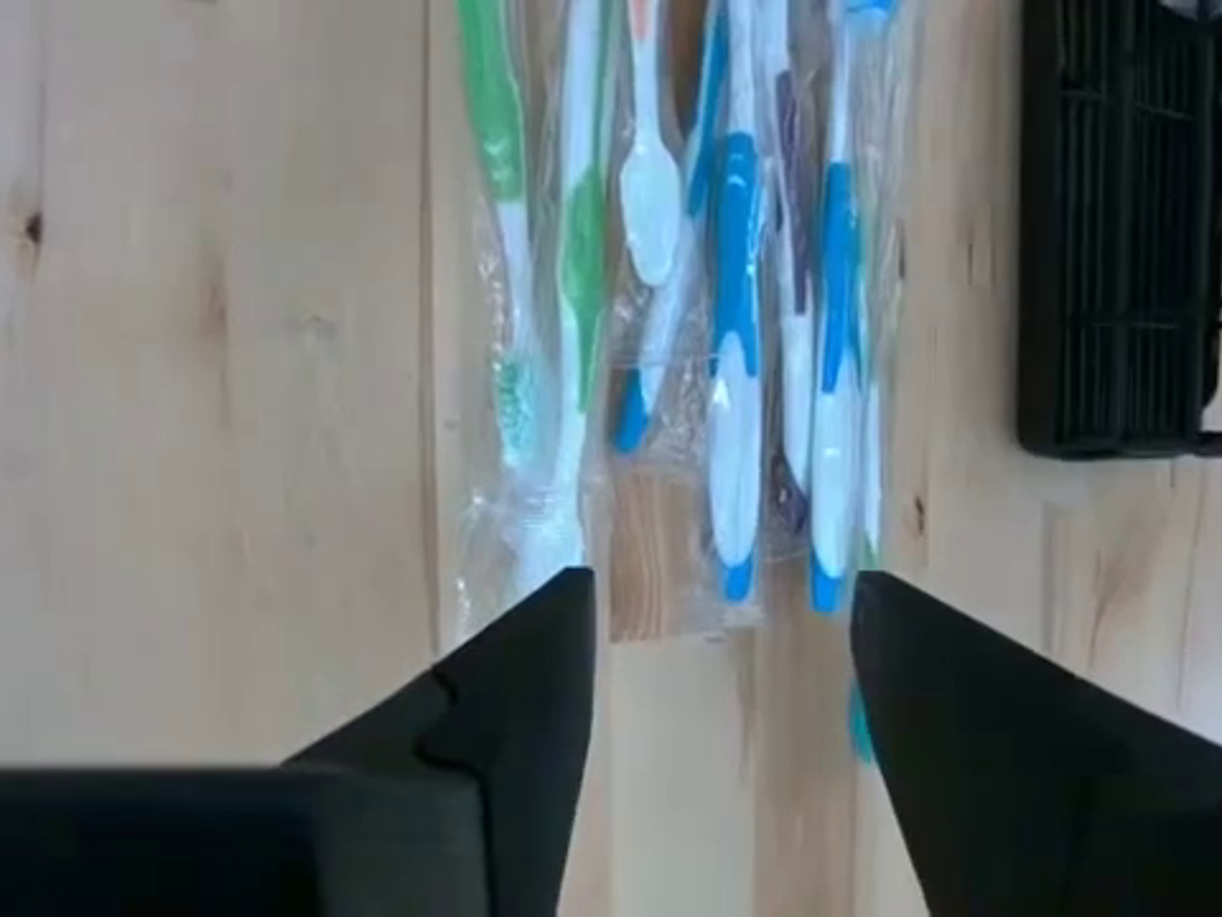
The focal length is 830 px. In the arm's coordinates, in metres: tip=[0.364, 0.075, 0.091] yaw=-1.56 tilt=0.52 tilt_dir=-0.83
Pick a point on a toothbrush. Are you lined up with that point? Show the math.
Toothbrush: at (642, 383)
Where the gripper would land: (527, 527)
Offset right in the image ≈ 0.027 m
Offset up in the image ≈ 0.036 m
Image right, in the arm's axes = (cos(yaw), sin(yaw)) = (cos(-1.56), sin(-1.56)) = (0.011, -1.000)
Image up, in the arm's axes = (-sin(yaw), cos(yaw)) = (1.000, 0.011)
Move = offset right × image right + offset up × image up = 0.027 × (0.011, -1.000) + 0.036 × (1.000, 0.011) = (0.036, -0.027) m
Goal = tip + move = (0.364, 0.075) + (0.036, -0.027) = (0.400, 0.048) m
Length of the move = √(0.036² + (-0.027)²) = 0.045 m
Lined up (within 0.02 m)? 0.045 ≥ 0.02, so no
